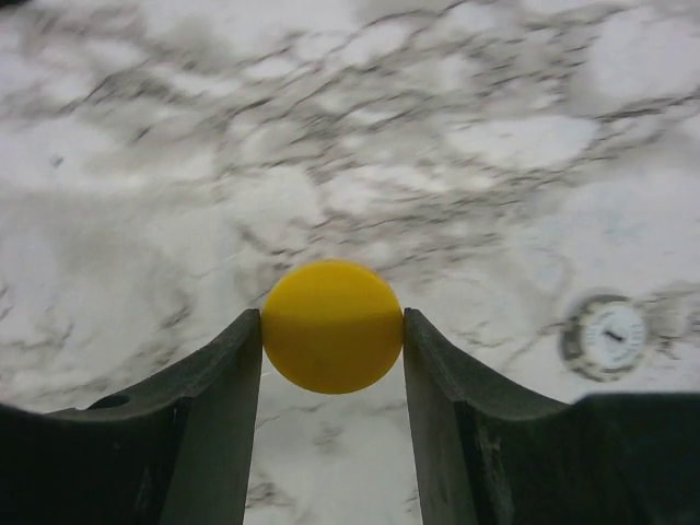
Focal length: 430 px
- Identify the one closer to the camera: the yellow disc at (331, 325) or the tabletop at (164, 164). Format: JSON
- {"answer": "yellow disc"}
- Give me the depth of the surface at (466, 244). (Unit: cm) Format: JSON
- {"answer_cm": 21}
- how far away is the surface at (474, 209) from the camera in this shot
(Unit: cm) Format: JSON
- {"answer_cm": 21}
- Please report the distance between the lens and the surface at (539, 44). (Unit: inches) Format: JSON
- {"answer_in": 8}
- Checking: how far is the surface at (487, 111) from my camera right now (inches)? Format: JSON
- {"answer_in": 8}
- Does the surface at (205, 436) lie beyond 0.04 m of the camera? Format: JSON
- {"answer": true}
